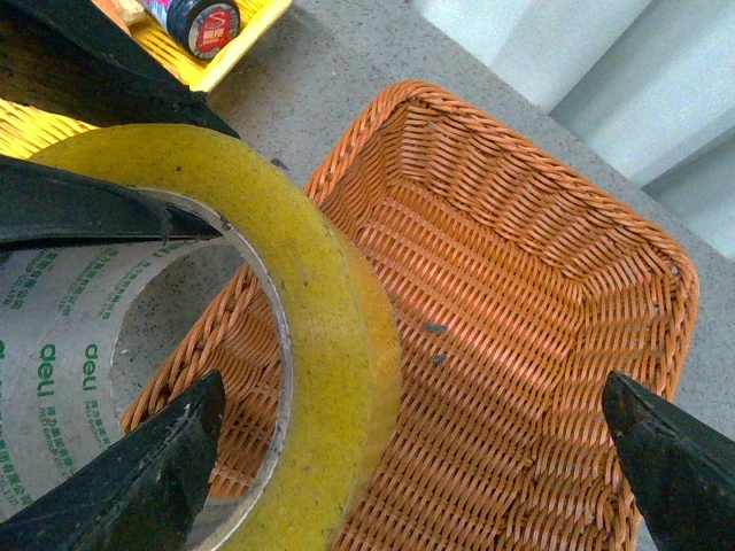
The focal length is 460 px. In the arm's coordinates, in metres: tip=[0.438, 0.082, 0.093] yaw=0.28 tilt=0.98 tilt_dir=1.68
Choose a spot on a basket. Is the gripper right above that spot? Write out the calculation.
Basket: pixel (530, 286)
Going straight down, the gripper lands at: (400, 386)
Gap right in the picture ≈ 0.152 m
Gap up in the picture ≈ 0.115 m
Picture right, in the arm's axes = (cos(yaw), sin(yaw)) = (cos(0.28), sin(0.28)) = (0.961, 0.276)
Picture up, in the arm's axes = (-sin(yaw), cos(yaw)) = (-0.276, 0.961)
Move = gap right × picture right + gap up × picture up = 0.152 × (0.961, 0.276) + 0.115 × (-0.276, 0.961) = (0.114, 0.152) m
Target = tip + move = (0.438, 0.082) + (0.114, 0.152) = (0.552, 0.234) m
Distance to move = √(0.114² + 0.152²) = 0.190 m
Lined up (within 0.02 m)? 0.190 ≥ 0.02, so no
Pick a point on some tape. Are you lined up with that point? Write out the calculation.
Tape: pixel (340, 350)
Going straight down, the gripper lands at: (400, 386)
Gap right in the picture ≈ -0.017 m
Gap up in the picture ≈ 0.003 m
Picture right, in the arm's axes = (cos(yaw), sin(yaw)) = (cos(0.28), sin(0.28)) = (0.961, 0.276)
Picture up, in the arm's axes = (-sin(yaw), cos(yaw)) = (-0.276, 0.961)
Move = gap right × picture right + gap up × picture up = -0.017 × (0.961, 0.276) + 0.003 × (-0.276, 0.961) = (-0.017, -0.002) m
Target = tip + move = (0.438, 0.082) + (-0.017, -0.002) = (0.421, 0.080) m
Distance to move = √((-0.017)² + (-0.002)²) = 0.017 m
Lined up (within 0.02 m)? 0.017 < 0.02, so yes
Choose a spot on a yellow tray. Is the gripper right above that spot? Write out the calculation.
Yellow tray: pixel (29, 129)
Going straight down, the gripper lands at: (400, 386)
Gap right in the picture ≈ -0.182 m
Gap up in the picture ≈ 0.176 m
Picture right, in the arm's axes = (cos(yaw), sin(yaw)) = (cos(0.28), sin(0.28)) = (0.961, 0.276)
Picture up, in the arm's axes = (-sin(yaw), cos(yaw)) = (-0.276, 0.961)
Move = gap right × picture right + gap up × picture up = -0.182 × (0.961, 0.276) + 0.176 × (-0.276, 0.961) = (-0.223, 0.119) m
Target = tip + move = (0.438, 0.082) + (-0.223, 0.119) = (0.215, 0.201) m
Distance to move = √((-0.223)² + 0.119²) = 0.253 m
Lined up (within 0.02 m)? 0.253 ≥ 0.02, so no
